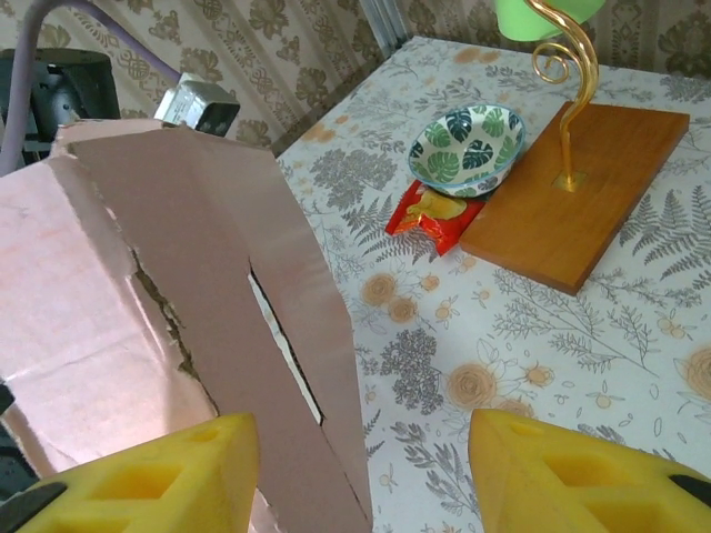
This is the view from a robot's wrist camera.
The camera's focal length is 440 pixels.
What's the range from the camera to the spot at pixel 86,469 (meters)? 0.068 m
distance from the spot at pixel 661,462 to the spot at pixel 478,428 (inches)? 1.2 in
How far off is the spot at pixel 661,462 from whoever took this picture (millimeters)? 66 mm
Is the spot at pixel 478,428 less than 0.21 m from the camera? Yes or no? yes
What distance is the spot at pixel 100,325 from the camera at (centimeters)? 9.3 cm
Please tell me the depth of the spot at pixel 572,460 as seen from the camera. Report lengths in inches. 2.8 in
